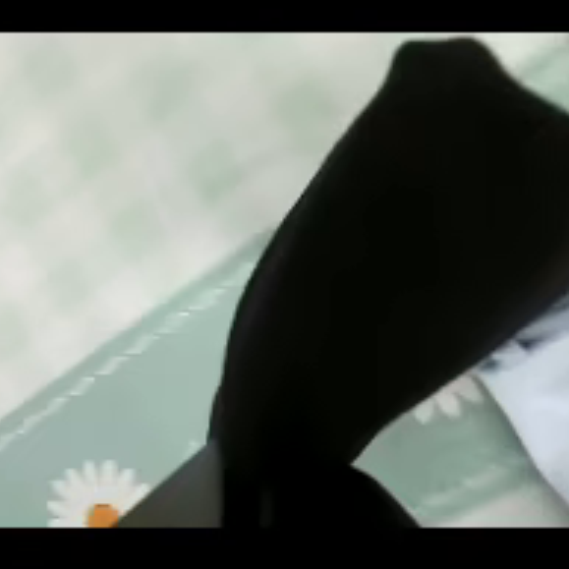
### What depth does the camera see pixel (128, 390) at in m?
about 0.58m

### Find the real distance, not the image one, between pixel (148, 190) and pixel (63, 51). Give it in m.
about 0.14m

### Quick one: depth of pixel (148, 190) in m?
about 0.55m

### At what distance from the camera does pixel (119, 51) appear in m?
about 0.55m

